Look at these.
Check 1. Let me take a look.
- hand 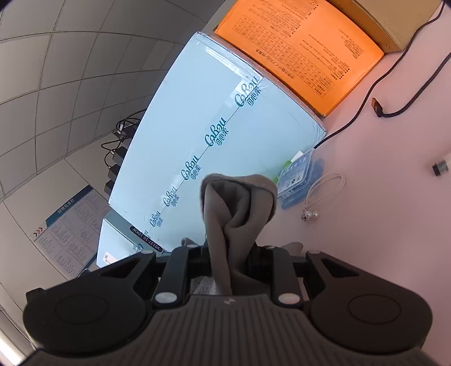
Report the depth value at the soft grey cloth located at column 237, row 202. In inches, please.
about 4.5 inches
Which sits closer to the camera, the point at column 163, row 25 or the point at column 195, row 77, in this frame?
the point at column 195, row 77
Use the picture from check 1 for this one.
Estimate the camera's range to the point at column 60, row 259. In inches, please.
about 65.3 inches
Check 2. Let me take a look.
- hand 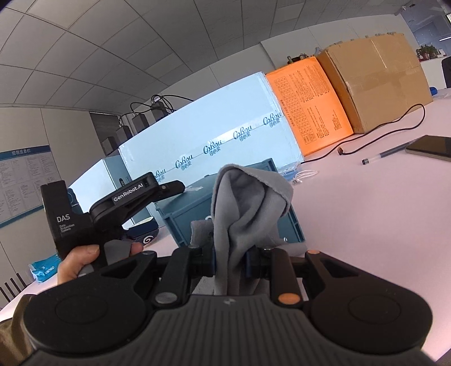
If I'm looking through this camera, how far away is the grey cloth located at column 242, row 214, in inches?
about 4.3 inches
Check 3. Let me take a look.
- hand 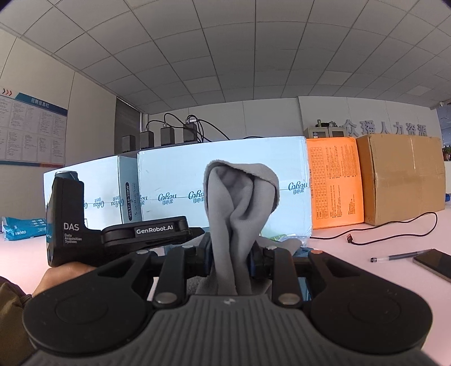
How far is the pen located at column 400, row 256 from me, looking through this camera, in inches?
about 11.1 inches
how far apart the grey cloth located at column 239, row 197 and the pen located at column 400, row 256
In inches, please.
about 15.2 inches
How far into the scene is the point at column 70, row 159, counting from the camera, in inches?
about 87.0 inches
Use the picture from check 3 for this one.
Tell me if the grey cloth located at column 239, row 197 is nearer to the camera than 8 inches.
yep
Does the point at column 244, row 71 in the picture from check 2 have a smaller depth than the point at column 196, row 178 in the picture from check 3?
nope
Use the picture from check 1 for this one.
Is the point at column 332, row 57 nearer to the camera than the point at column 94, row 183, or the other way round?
the point at column 332, row 57
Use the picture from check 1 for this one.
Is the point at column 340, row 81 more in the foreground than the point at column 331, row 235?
nope
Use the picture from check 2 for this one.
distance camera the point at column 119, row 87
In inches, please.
about 118.5 inches
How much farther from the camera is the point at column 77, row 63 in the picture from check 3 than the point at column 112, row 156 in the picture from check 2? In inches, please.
49.3 inches
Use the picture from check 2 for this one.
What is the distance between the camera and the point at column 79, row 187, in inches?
about 25.0 inches
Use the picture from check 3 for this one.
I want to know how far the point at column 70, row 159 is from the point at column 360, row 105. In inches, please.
about 222.3 inches
